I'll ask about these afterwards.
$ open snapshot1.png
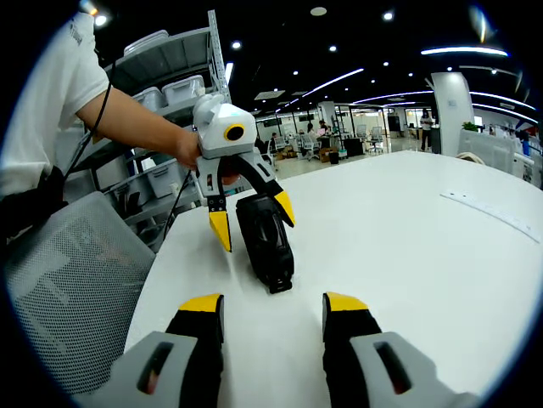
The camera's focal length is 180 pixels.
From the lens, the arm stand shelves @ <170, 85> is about 33.0 inches away.
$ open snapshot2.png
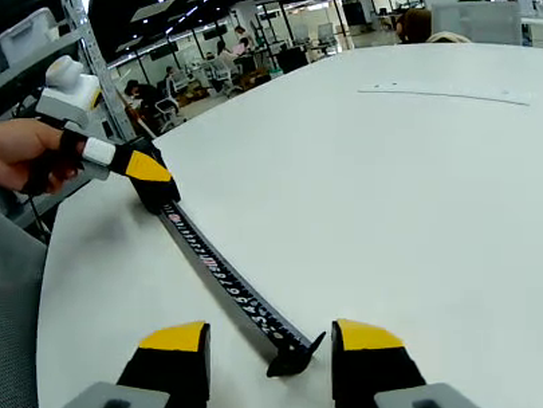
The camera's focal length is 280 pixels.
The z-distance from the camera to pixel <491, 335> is 3.7 inches.
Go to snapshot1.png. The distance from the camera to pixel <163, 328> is 5.4 inches.
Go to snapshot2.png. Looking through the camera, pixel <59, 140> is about 9.1 inches away.
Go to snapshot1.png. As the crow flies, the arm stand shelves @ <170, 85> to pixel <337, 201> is 49.9 inches.
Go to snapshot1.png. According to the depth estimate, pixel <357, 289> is 5.9 inches from the camera.
